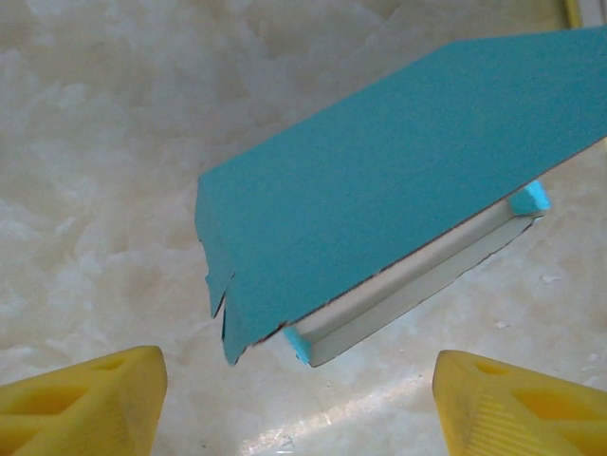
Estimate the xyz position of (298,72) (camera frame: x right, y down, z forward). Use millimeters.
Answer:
(1, -112, 264)

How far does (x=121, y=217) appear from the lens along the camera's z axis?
24.9 centimetres

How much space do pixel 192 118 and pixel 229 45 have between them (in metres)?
0.06

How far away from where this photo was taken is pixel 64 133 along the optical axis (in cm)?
24.5

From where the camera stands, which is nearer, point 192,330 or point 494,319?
point 192,330

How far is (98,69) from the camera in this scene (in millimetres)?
248

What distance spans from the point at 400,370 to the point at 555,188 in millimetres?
185

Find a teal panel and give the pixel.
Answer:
[379,190]

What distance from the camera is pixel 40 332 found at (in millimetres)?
242

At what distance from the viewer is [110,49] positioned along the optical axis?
0.25 meters

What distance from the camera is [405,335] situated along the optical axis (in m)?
0.27

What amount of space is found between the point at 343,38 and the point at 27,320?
0.29 metres

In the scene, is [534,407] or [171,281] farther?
[171,281]

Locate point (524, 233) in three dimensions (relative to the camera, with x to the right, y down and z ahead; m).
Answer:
(0.174, 0.002, 0.283)

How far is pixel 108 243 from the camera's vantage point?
248mm

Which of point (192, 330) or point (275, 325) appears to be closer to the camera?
point (275, 325)

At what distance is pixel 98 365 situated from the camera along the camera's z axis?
80 millimetres

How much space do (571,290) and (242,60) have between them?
0.30 metres
